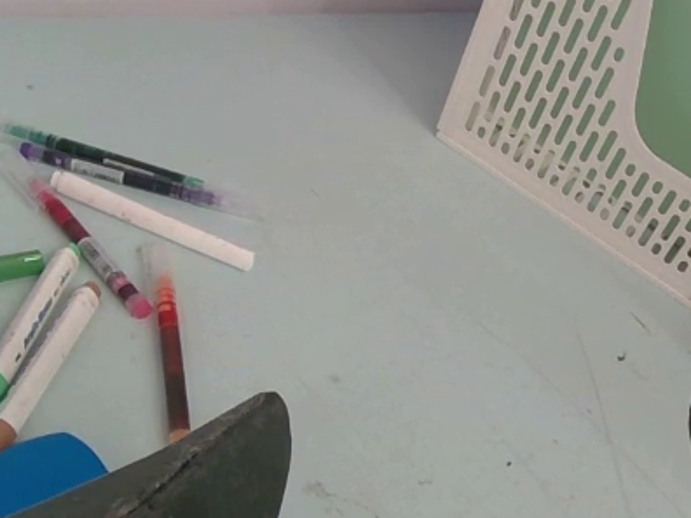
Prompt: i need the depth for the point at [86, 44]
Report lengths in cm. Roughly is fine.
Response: approx. 60 cm

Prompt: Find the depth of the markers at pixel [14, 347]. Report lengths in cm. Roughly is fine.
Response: approx. 38 cm

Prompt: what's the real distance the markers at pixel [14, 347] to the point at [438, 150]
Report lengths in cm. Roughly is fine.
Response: approx. 36 cm

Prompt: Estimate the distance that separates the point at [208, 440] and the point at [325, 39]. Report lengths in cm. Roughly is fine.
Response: approx. 64 cm

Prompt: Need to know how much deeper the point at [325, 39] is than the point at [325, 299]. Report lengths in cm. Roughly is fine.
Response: approx. 25 cm

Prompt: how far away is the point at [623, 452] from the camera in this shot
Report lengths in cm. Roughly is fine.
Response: approx. 42 cm

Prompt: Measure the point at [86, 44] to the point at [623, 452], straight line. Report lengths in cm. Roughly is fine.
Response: approx. 48 cm

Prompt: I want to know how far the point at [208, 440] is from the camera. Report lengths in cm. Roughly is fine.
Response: approx. 12 cm

